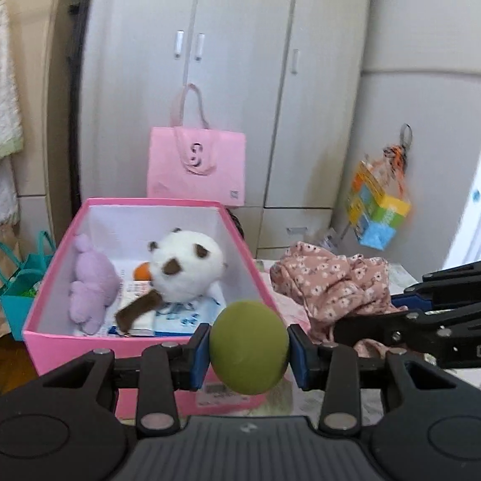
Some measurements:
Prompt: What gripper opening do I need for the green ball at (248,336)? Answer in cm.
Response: Something like 3.4 centimeters.

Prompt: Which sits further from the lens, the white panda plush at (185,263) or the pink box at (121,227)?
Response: The pink box is deeper.

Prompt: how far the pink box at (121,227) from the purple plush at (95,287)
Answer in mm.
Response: Estimated: 139 millimeters.

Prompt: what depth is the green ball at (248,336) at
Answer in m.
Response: It's 0.127 meters away.

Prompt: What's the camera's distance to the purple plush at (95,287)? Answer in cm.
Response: About 33.2 centimeters.

